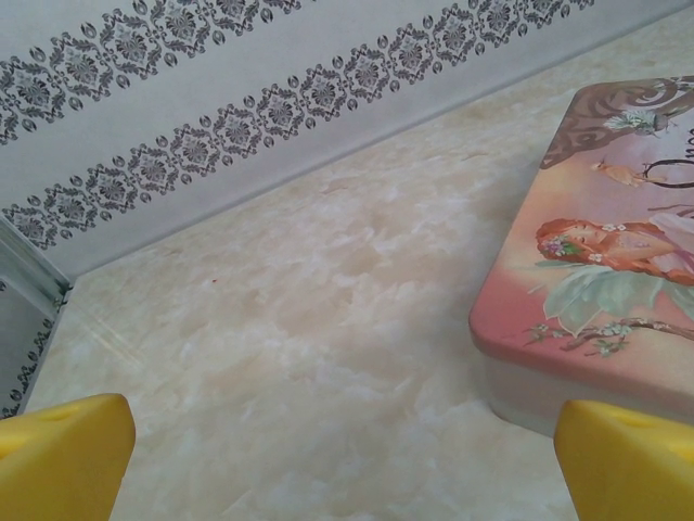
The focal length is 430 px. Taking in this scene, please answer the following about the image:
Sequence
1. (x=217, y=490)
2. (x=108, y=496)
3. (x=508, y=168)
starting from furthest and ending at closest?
1. (x=508, y=168)
2. (x=217, y=490)
3. (x=108, y=496)

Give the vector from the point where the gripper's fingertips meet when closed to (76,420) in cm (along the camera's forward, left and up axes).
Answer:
(-1.6, 4.9, 0.5)

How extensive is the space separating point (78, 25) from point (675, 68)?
629mm

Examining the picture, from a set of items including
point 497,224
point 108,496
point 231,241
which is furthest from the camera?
point 231,241

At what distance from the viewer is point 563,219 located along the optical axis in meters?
0.230

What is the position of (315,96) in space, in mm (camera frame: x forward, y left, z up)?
(539, 31, 212)

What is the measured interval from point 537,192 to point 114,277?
489mm

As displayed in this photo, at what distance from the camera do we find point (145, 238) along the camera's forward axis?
1.929 ft

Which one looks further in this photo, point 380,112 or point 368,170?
point 380,112

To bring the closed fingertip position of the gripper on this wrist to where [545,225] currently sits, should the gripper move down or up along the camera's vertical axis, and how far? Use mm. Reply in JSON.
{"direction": "up", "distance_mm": 55}

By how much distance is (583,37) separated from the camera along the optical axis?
1.856 feet

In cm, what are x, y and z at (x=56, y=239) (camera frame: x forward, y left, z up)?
(56.8, 38.0, 3.3)

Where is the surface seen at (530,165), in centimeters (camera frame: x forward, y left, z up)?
(40.9, -18.4, 9.5)

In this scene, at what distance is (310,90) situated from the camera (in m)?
0.534

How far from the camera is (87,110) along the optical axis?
49.0 centimetres

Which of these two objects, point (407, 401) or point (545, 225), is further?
point (407, 401)

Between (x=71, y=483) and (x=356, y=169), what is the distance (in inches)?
18.56

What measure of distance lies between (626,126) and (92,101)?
1.723 ft

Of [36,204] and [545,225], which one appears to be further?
[36,204]

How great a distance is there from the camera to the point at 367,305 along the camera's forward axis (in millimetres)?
352

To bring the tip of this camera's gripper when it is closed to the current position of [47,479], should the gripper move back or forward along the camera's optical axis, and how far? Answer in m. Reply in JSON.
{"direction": "back", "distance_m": 0.025}

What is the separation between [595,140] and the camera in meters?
0.269

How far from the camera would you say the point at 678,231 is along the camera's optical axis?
201 millimetres

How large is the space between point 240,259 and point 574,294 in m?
0.344

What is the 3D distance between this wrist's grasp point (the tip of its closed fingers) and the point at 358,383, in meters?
0.214

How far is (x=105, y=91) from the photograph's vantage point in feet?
1.586

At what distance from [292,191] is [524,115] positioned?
28.3 centimetres
